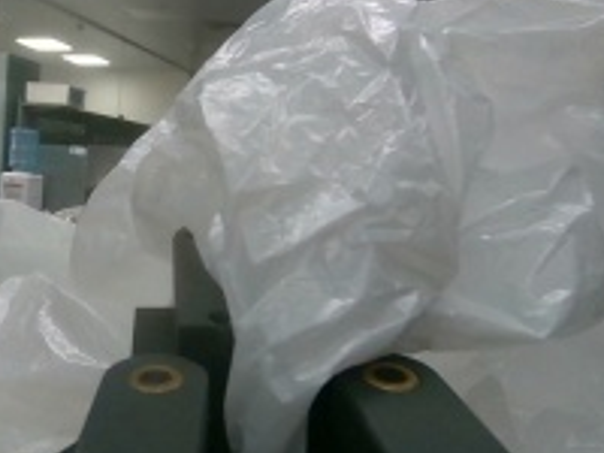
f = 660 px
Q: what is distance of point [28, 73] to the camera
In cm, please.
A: ~471.7 cm.
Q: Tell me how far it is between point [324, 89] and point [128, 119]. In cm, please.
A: ~550.0 cm.
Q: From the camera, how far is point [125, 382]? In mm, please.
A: ~69 mm.
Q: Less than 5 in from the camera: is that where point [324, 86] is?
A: Yes.
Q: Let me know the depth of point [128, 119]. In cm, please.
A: ~532.6 cm.
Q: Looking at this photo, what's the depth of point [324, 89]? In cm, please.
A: ~9.5 cm.
